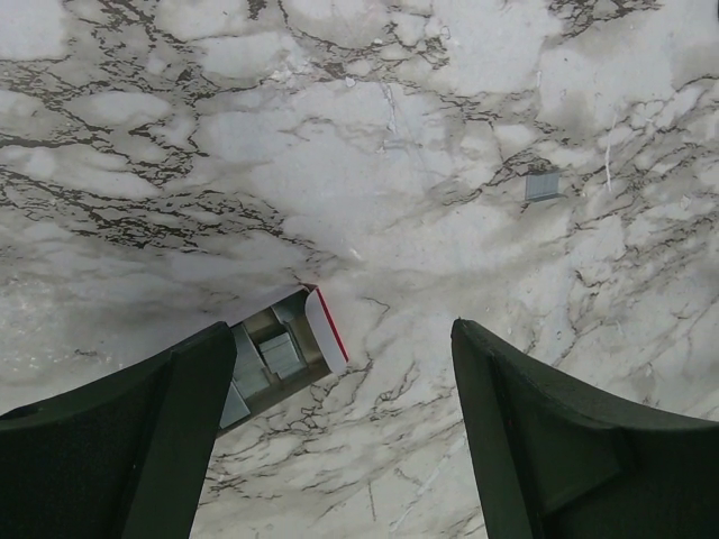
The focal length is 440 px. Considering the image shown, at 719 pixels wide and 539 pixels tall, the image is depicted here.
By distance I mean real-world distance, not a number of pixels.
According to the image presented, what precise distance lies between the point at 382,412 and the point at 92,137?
165 millimetres

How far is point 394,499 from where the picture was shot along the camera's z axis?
240 millimetres

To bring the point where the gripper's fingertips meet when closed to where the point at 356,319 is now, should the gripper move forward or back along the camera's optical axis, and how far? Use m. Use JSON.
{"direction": "forward", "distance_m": 0.042}

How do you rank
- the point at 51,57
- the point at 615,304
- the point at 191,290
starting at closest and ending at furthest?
1. the point at 51,57
2. the point at 191,290
3. the point at 615,304

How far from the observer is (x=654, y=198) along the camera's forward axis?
25.2 centimetres

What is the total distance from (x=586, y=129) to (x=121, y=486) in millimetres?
231

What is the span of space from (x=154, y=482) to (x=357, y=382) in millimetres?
119

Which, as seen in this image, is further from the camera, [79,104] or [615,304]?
[615,304]

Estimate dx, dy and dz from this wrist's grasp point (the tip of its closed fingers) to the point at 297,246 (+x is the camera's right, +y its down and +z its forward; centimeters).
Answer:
(-1.8, -3.0, 2.0)

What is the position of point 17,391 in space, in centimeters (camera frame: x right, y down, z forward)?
(-11.4, 3.8, 14.3)

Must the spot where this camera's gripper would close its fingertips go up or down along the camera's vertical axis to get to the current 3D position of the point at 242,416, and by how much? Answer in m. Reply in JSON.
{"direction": "down", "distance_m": 0.037}

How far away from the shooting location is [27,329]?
13.9 centimetres

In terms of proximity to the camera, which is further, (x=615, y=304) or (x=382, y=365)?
(x=615, y=304)

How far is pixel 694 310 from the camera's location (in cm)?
31.3

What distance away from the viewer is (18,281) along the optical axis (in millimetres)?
134

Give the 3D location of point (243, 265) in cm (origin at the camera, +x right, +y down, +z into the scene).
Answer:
(-4.4, -0.4, 16.2)

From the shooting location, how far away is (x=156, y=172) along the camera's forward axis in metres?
0.14

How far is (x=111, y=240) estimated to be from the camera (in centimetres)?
14.1

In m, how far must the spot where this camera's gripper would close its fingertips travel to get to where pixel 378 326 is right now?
0.05

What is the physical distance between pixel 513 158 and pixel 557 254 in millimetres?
63

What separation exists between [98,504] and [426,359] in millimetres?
163

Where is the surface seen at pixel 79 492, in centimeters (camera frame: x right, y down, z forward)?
(-4.3, 3.3, 6.6)

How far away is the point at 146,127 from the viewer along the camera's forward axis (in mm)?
135

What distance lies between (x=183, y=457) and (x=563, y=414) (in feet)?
0.28

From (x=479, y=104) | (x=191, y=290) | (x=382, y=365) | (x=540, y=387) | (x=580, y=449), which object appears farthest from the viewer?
(x=382, y=365)

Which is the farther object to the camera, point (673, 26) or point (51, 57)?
point (673, 26)

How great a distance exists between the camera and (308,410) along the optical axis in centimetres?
19.6
